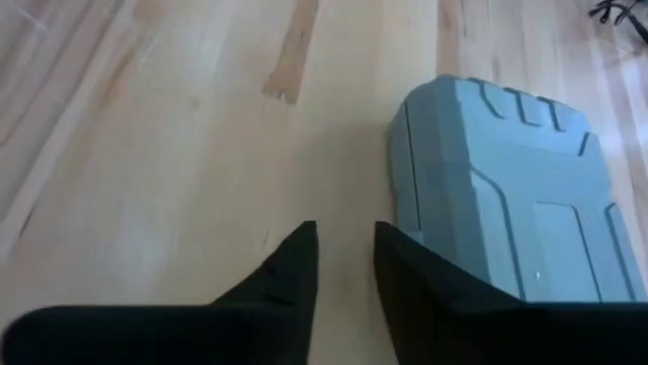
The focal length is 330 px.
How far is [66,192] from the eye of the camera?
0.13 meters

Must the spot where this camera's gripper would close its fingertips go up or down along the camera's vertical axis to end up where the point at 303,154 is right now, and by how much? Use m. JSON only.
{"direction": "up", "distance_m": 0.034}

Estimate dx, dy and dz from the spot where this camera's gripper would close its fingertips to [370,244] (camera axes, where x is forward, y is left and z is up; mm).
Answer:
(66, -14, -14)

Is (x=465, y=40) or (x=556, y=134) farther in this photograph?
(x=465, y=40)

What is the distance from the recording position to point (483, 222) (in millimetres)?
136

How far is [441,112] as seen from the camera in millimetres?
154

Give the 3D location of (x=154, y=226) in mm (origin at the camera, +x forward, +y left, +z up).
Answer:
(140, 72, -18)

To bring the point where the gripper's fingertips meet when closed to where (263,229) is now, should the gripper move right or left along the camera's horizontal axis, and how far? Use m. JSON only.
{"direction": "left", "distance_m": 0.039}

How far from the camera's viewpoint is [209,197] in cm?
15.2

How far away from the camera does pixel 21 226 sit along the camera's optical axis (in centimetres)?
12.4

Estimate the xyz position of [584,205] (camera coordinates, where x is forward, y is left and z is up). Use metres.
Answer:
(0.168, -0.134, -0.011)

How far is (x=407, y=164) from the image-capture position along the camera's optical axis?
0.17m

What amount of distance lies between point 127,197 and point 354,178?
11.0 centimetres

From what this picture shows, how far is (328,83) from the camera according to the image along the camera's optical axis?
195 mm

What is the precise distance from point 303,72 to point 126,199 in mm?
114

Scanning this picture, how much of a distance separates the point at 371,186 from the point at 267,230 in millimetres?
64

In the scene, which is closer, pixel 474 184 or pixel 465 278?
pixel 465 278

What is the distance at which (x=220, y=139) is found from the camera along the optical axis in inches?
6.36

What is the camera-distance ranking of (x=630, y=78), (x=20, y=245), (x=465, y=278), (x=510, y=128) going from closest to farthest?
(x=465, y=278) → (x=20, y=245) → (x=510, y=128) → (x=630, y=78)

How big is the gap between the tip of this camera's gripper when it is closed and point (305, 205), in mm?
62

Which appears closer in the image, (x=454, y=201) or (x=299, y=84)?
(x=454, y=201)

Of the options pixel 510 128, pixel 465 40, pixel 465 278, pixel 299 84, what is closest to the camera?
pixel 465 278

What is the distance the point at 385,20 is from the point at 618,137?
24.6cm

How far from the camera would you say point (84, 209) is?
0.435ft

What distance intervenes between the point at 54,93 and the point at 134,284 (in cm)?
8.9

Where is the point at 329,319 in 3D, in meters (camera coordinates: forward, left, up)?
(0.156, -0.003, -0.064)

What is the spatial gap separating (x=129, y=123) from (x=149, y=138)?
0.01m
